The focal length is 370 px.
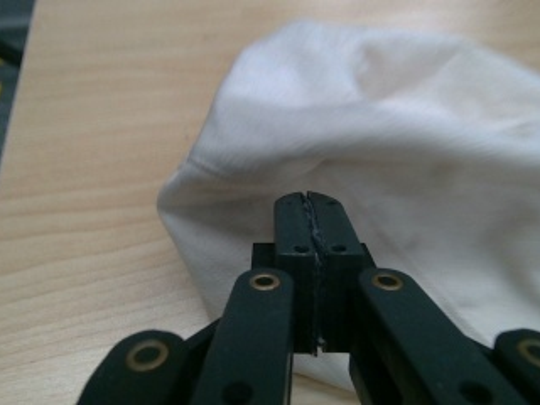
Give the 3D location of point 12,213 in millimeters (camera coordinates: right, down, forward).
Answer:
(-134, 6, 188)

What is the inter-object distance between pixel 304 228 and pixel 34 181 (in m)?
0.176

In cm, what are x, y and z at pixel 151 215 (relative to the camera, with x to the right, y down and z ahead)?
(-6.2, 0.7, 19.1)

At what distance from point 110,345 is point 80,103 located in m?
0.155

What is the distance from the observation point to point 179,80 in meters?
0.246

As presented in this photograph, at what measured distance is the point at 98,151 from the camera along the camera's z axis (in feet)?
0.695

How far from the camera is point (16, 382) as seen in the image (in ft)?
0.481

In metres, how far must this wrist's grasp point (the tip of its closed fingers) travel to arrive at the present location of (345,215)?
0.021

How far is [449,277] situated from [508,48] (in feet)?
0.685

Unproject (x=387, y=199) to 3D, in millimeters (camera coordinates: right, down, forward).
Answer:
(56, -1, 177)

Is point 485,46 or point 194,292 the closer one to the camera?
point 194,292

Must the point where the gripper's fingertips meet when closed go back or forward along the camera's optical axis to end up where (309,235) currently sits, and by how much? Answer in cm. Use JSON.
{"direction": "back", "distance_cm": 2.5}

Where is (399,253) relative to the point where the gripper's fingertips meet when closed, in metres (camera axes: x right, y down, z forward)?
(0.054, 0.017, 0.064)

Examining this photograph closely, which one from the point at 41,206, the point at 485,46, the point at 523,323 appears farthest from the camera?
the point at 485,46

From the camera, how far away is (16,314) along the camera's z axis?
16.1 centimetres

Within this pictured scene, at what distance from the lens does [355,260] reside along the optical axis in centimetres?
8.0

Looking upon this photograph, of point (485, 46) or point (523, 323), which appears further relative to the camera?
point (485, 46)

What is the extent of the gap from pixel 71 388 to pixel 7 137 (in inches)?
6.04

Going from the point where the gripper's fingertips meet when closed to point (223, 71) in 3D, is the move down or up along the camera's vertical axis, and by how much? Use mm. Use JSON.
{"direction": "up", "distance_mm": 98}

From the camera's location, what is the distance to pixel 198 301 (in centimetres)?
16.8

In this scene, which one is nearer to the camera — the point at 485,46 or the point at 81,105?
the point at 81,105

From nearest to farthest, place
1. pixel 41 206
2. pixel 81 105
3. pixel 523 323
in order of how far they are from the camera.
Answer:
pixel 523 323
pixel 41 206
pixel 81 105

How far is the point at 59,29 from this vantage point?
27.2 cm

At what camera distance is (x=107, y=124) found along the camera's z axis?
223 mm

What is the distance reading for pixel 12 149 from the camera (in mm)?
210

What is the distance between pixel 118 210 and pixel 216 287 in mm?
75

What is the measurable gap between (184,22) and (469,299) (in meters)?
0.267
